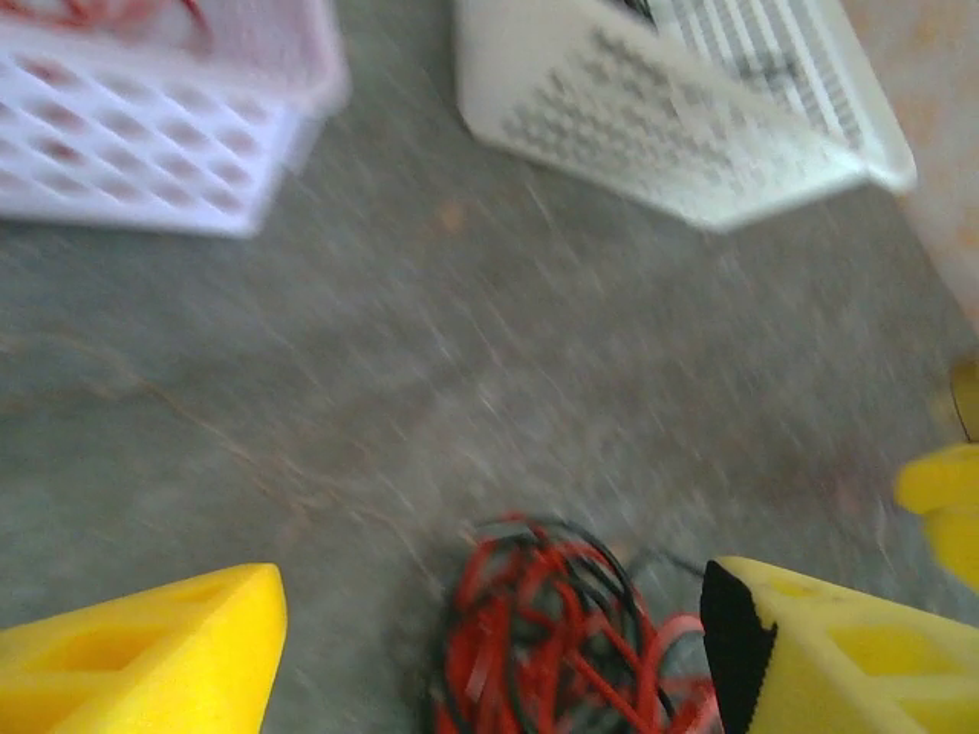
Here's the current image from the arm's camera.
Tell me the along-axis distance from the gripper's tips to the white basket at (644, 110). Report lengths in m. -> 0.231 m.
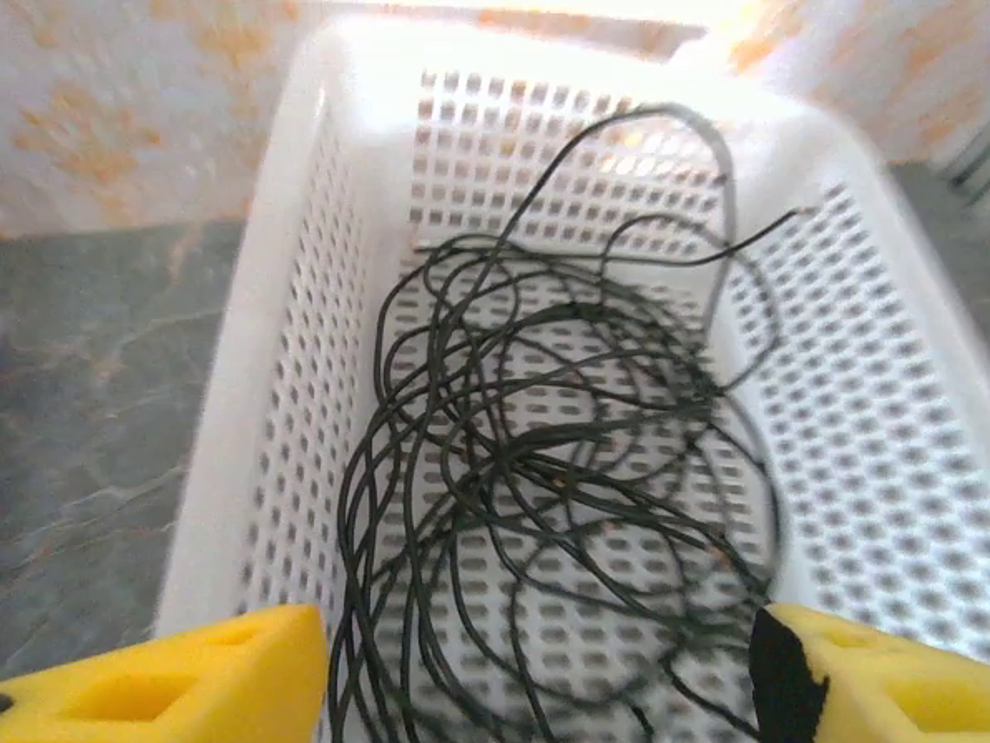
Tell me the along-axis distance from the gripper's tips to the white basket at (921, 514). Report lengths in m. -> 0.135 m.
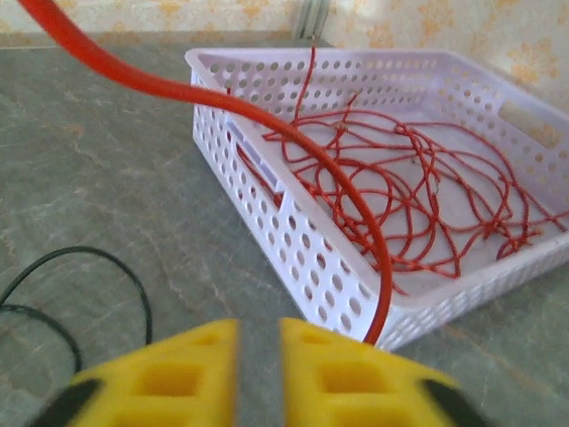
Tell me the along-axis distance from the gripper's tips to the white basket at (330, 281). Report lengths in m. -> 0.093 m.
